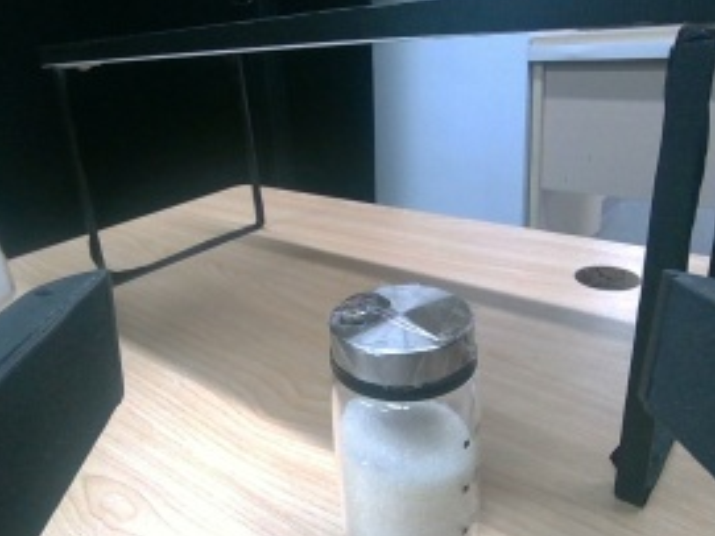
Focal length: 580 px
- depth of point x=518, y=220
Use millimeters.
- Approximately 2005 mm
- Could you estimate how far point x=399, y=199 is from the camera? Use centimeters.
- Approximately 232.1 cm
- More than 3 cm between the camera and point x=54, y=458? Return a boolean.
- True
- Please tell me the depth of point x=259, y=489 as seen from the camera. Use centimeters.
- Approximately 32.7 cm
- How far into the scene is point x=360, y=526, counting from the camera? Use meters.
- Approximately 0.276 m
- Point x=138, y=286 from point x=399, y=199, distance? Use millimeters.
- Approximately 1760 mm
